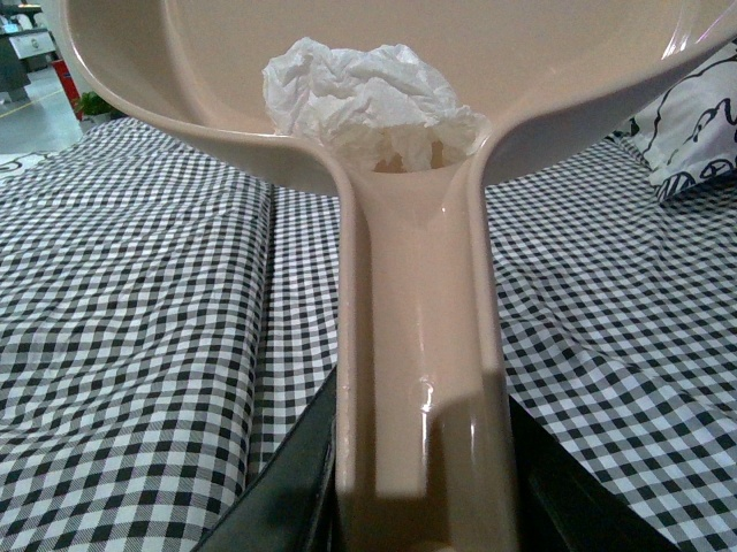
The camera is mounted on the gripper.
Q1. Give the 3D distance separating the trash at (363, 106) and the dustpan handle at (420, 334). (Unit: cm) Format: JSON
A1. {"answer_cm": 6.5}

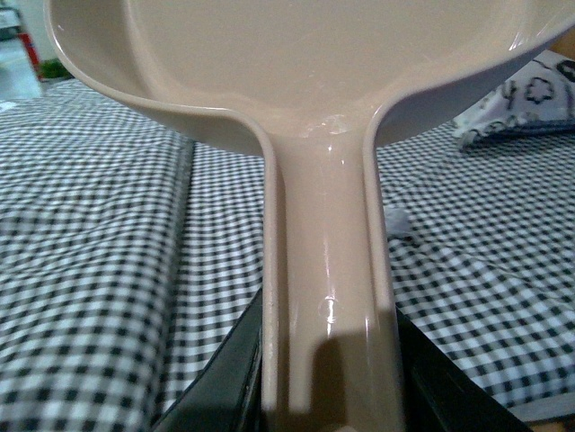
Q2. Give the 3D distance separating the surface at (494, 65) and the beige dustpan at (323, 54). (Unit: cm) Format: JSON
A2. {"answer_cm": 9.6}

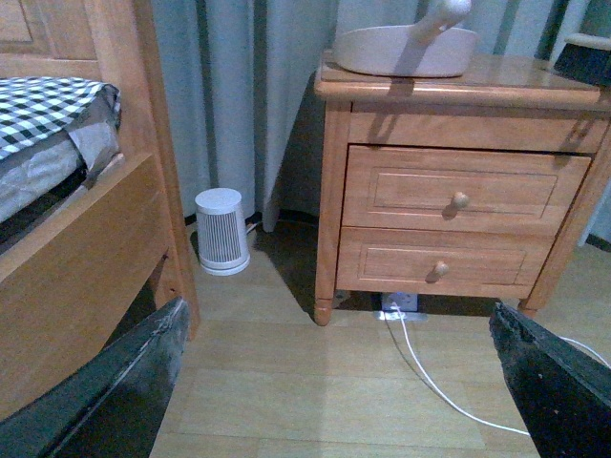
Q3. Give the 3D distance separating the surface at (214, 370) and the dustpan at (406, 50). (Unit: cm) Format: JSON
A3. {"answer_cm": 65.1}

